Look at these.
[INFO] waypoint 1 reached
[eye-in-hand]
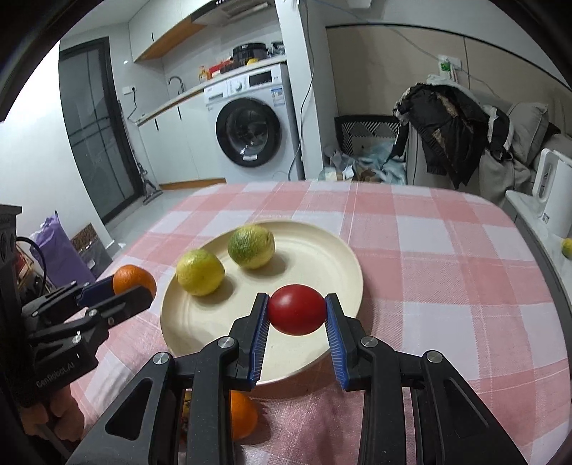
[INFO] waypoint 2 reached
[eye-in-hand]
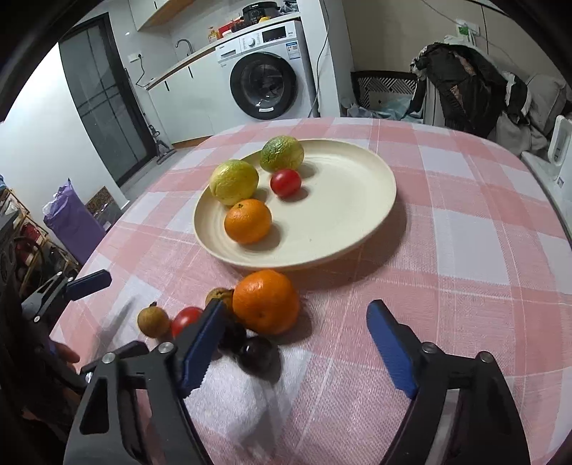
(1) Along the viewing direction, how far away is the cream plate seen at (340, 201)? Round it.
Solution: 22 cm
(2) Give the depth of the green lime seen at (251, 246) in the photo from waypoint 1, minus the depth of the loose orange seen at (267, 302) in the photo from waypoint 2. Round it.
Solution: 11 cm
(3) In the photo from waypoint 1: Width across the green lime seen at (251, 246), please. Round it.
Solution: 5 cm
